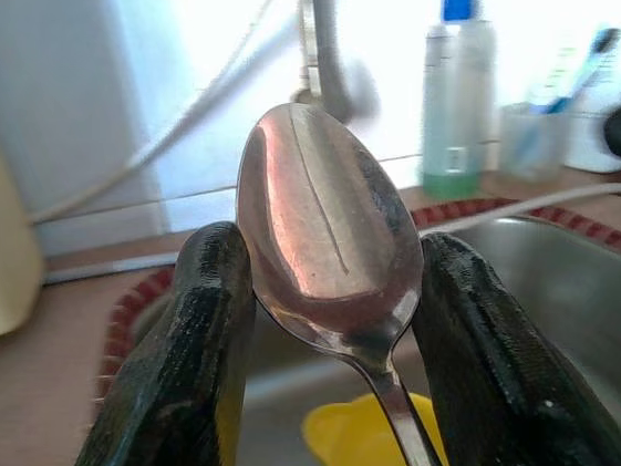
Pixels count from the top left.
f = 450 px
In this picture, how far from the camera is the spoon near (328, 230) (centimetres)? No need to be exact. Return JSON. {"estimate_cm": 11}
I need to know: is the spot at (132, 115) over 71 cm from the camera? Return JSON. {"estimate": false}
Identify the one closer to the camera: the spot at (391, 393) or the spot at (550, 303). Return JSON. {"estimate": "spot at (391, 393)"}
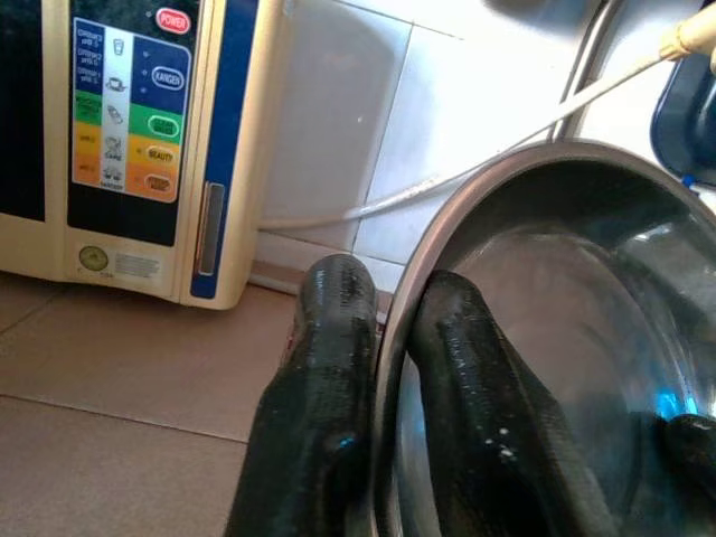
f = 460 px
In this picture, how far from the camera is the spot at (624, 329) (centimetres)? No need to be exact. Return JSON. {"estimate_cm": 16}
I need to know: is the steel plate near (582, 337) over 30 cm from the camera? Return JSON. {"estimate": false}
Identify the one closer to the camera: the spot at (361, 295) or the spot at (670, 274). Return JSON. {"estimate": "spot at (361, 295)"}
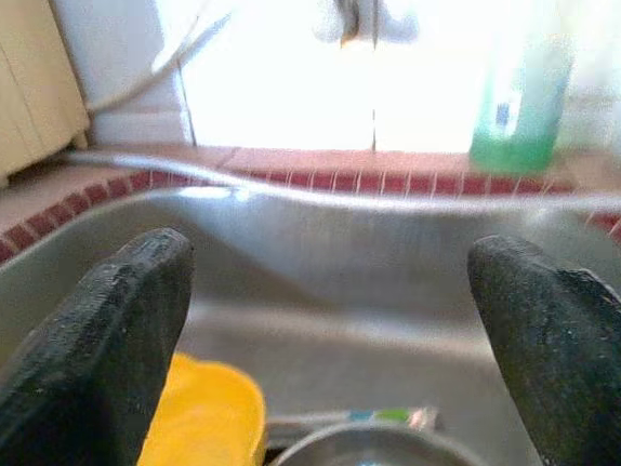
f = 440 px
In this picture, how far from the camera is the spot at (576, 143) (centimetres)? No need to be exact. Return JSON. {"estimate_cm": 37}
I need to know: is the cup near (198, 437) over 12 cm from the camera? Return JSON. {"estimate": true}
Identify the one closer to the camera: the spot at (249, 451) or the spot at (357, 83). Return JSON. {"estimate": "spot at (249, 451)"}
